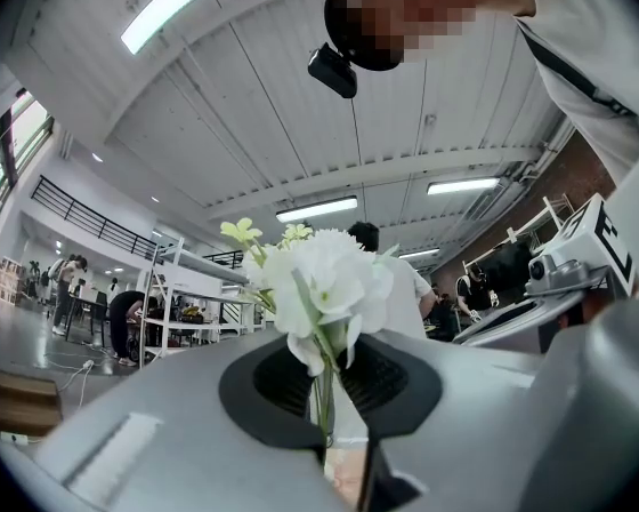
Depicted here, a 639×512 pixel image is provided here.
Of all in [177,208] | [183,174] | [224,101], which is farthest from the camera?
[177,208]

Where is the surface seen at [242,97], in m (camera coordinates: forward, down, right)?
(1.135, -1.426, -0.730)

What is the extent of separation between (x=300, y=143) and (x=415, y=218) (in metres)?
3.001

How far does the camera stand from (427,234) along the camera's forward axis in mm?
4187

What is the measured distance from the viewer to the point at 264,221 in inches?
128.23

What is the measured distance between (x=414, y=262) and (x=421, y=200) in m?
2.529

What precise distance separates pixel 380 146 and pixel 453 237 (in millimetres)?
4106

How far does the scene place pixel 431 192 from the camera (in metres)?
1.999

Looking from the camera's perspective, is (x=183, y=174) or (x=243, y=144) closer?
(x=243, y=144)

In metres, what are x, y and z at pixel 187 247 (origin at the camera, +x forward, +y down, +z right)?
(7.436, -0.300, -6.526)

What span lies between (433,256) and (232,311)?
24.097ft

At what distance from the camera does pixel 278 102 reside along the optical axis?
4.027ft

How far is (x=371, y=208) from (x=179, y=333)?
459.1 centimetres

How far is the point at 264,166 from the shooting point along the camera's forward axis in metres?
1.969

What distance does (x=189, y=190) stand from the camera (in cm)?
220.0

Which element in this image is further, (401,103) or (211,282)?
(211,282)

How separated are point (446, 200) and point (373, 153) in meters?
2.073

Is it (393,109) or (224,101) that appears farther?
(393,109)

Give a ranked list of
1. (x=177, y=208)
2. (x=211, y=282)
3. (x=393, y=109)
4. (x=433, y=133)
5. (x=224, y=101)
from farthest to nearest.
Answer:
(x=211, y=282), (x=177, y=208), (x=433, y=133), (x=393, y=109), (x=224, y=101)

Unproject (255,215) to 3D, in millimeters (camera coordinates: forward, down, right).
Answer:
(3059, -741, -1207)

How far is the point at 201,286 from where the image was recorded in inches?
197.86

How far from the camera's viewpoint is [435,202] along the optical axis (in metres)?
2.883

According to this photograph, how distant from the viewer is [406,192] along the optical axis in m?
2.597
